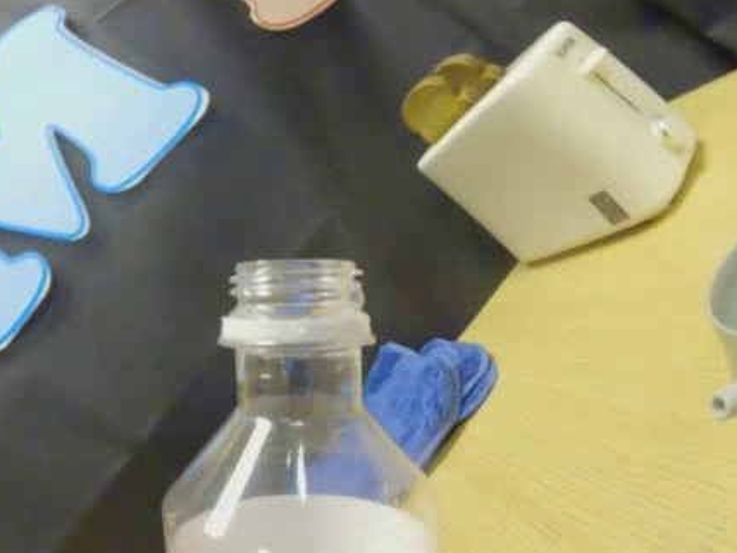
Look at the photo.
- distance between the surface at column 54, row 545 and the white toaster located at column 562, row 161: 0.65 m.
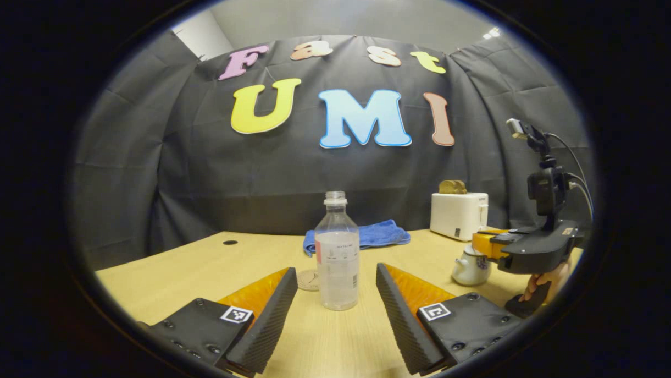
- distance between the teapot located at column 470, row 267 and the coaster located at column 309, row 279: 0.32 m.
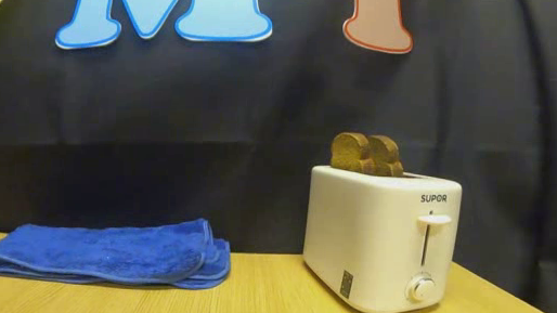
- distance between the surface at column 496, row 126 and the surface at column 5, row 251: 0.84 m.
